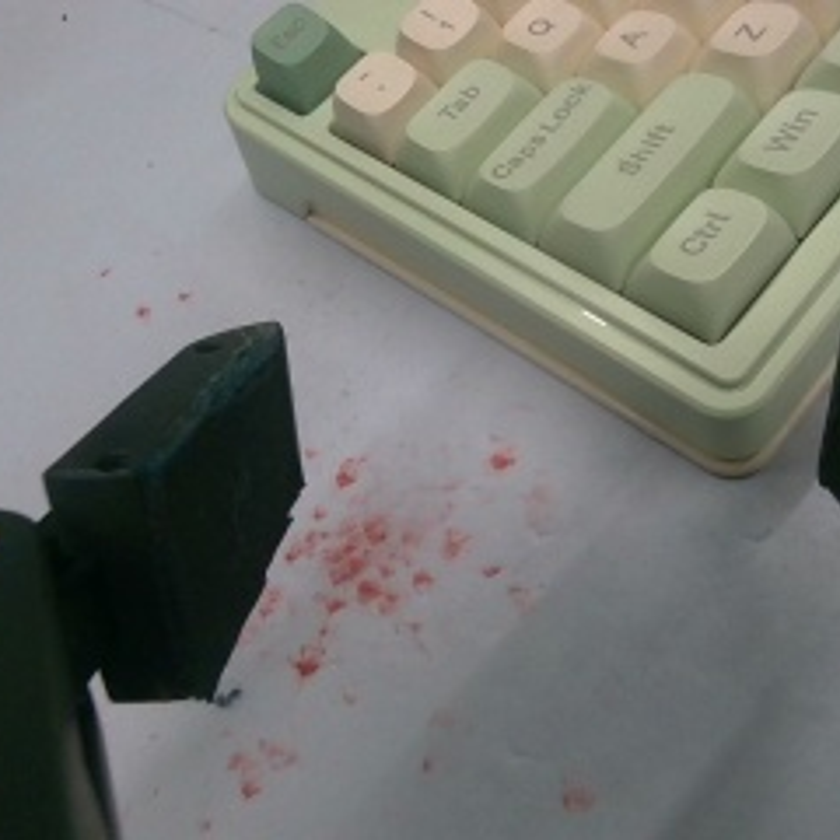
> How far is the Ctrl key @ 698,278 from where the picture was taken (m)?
0.112
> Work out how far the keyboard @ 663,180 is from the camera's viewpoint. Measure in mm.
122
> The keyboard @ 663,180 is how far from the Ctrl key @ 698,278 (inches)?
0.8
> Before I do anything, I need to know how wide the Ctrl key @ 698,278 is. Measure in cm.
2.2
